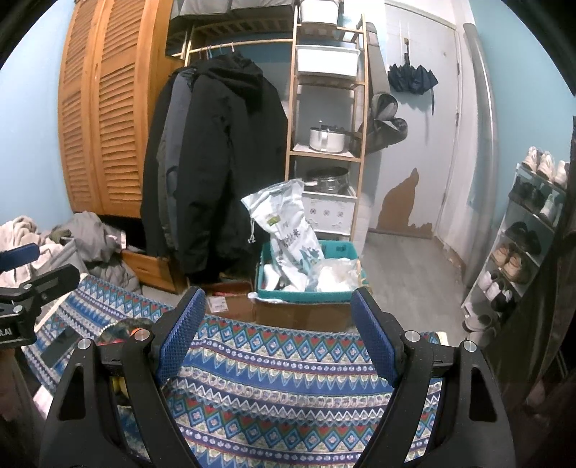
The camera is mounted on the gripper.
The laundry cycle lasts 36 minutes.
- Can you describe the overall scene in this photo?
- It shows a cluttered room with a patterned cloth spread out in the foreground and dark gripper parts along the edges. Behind it are hanging jackets, a tall shelf holding pots and containers, and a pale door. Shoes fill a rack on the right, and more clothes are piled on the left.
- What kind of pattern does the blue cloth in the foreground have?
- Rows of small repeating motifs in bands
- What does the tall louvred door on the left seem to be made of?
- Wood
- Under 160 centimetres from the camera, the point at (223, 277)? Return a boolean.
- true
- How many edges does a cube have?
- Twelve edges
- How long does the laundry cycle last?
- The laundry cycle lasts 36 minutes.
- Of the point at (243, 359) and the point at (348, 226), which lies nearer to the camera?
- the point at (243, 359)
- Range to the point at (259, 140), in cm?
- ~75.7 centimetres
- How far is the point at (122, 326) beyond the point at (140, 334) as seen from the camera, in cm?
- ~35.1 centimetres
